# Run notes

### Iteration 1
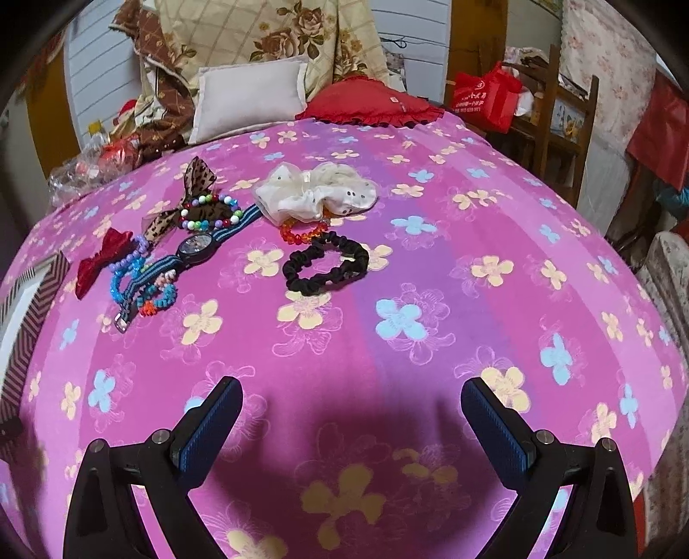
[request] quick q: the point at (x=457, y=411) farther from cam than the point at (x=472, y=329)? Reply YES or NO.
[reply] NO

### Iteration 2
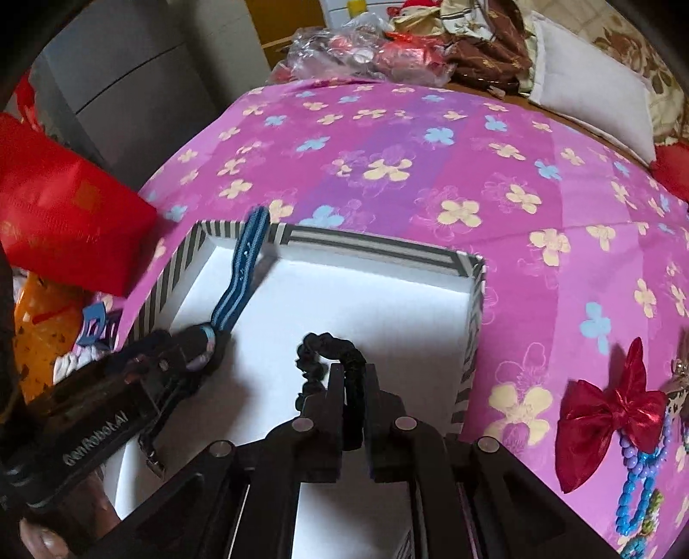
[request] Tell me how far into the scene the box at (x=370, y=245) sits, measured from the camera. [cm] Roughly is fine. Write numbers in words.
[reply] sixteen centimetres
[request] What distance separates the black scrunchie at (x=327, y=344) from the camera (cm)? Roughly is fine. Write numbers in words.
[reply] fifteen centimetres
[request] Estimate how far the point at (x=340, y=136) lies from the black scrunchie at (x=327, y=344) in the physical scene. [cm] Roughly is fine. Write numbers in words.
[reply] twenty-eight centimetres
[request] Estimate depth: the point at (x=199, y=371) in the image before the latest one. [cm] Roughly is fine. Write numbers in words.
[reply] sixteen centimetres

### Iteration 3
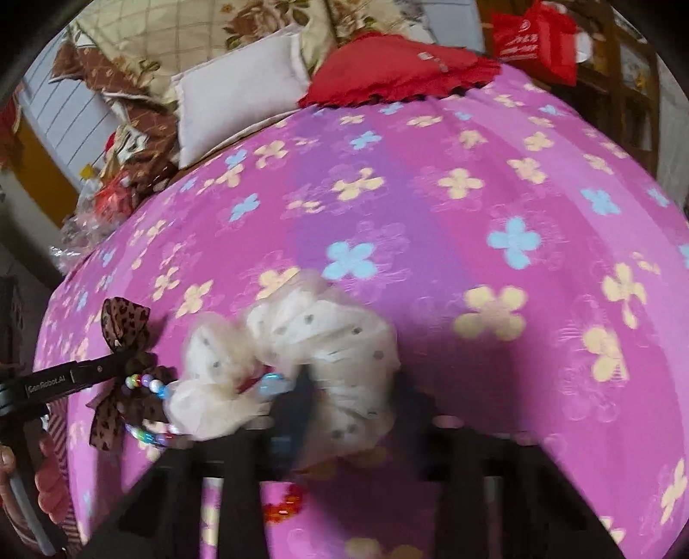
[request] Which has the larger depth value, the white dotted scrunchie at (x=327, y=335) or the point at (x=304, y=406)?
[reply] the white dotted scrunchie at (x=327, y=335)

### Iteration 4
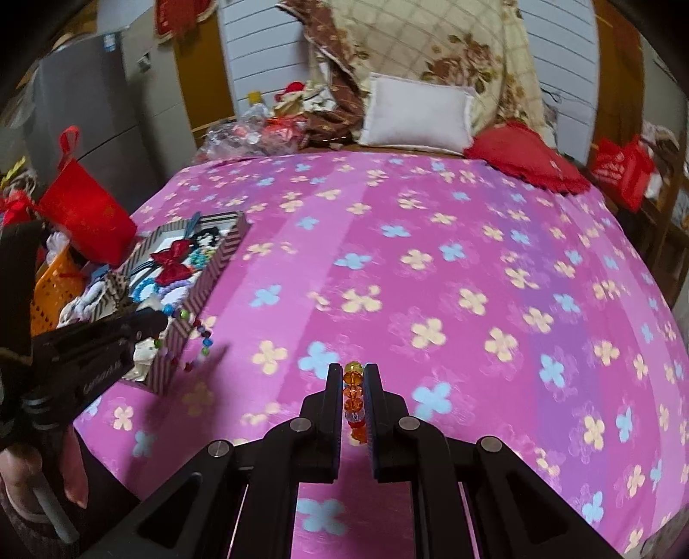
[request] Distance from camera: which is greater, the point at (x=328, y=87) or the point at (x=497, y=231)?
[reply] the point at (x=328, y=87)
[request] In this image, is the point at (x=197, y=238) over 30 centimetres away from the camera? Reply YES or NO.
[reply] YES
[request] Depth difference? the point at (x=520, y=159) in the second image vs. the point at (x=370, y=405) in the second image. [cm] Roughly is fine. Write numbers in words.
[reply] fourteen centimetres

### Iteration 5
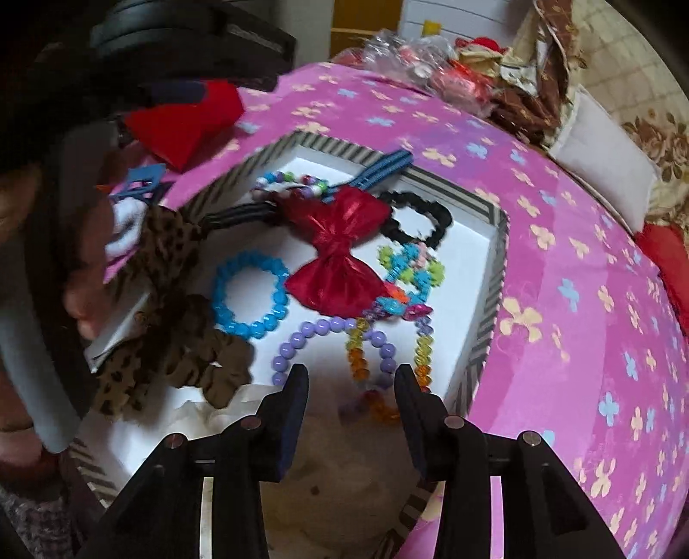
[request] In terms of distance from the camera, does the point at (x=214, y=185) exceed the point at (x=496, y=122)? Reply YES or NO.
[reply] NO
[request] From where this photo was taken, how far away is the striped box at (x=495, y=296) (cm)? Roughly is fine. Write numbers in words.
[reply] fifteen centimetres

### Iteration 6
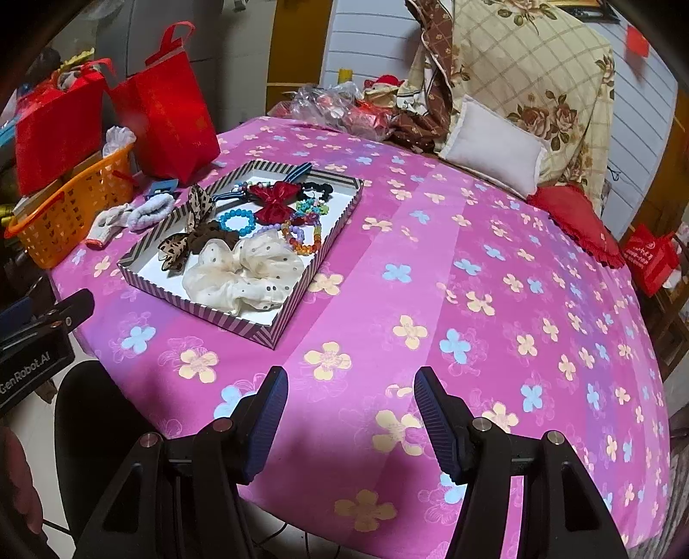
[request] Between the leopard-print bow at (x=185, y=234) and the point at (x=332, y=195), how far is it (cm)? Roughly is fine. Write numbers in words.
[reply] twenty-six centimetres
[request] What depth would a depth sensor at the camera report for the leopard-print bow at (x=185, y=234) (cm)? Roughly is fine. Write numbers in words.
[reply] twenty-nine centimetres
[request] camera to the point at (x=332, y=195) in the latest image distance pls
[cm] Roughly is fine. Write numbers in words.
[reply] forty-four centimetres
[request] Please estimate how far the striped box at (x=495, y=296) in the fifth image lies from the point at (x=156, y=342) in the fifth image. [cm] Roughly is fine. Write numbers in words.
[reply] twenty-two centimetres
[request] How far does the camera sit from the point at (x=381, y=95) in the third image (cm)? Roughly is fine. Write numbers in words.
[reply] thirty-two centimetres
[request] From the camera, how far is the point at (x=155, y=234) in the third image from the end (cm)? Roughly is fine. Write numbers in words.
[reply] forty-four centimetres
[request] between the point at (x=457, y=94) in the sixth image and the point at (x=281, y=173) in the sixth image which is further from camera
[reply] the point at (x=457, y=94) in the sixth image
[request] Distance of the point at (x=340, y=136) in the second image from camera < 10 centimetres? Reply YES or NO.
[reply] NO
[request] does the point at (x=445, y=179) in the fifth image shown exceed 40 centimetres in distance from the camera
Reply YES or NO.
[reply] NO
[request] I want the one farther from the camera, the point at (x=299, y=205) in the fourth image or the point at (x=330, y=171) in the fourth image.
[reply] the point at (x=330, y=171) in the fourth image
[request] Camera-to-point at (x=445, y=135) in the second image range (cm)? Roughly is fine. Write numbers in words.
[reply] twenty-six centimetres
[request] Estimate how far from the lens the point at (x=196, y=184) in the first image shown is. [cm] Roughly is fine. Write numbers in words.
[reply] twenty-nine centimetres
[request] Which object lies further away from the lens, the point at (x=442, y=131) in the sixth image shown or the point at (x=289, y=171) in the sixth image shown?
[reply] the point at (x=442, y=131) in the sixth image shown
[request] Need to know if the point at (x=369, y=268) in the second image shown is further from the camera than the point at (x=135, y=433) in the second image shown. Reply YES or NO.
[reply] YES
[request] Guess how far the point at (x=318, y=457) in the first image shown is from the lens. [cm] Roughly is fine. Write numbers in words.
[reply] thirteen centimetres
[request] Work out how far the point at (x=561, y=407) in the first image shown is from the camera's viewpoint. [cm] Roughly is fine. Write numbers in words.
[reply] fourteen centimetres
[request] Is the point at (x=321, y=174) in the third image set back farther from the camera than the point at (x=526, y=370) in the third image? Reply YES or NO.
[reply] YES
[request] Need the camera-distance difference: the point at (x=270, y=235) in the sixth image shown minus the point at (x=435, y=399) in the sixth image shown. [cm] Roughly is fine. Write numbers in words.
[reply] nineteen centimetres
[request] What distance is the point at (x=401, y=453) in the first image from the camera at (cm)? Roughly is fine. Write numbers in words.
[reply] thirteen centimetres
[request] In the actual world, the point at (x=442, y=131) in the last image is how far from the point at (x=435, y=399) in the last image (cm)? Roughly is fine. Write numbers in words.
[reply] one hundred seven centimetres
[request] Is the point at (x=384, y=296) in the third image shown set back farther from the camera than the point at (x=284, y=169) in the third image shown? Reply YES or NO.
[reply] NO
